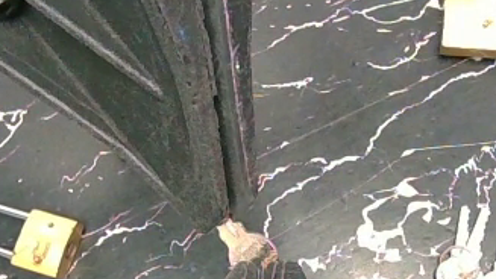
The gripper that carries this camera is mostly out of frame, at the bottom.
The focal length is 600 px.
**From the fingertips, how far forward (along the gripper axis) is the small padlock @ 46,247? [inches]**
3.5

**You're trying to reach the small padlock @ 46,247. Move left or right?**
left

